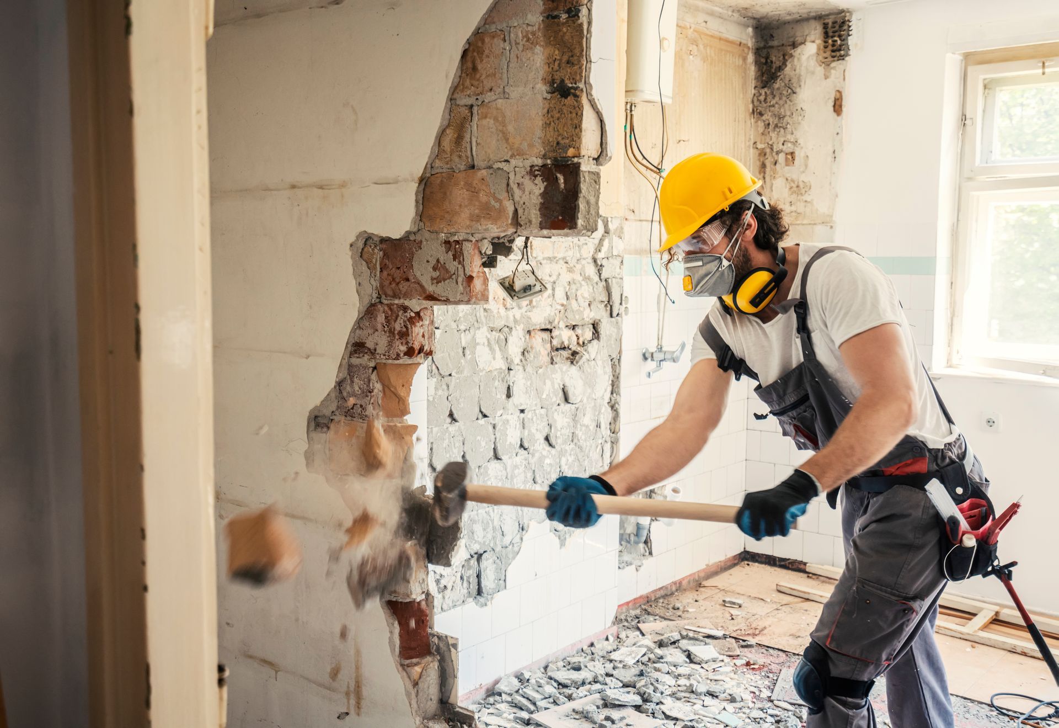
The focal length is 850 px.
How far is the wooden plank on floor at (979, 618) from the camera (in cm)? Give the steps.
Edges: (969, 632), (997, 606)
Physical span: about 18.2 cm
Span in pixels = sqrt((997 - 969)^2 + (632 - 606)^2) = 38 px
Distance = focal length * physical span / span in pixels = 850 * 18.2 / 38 = 407.1 cm
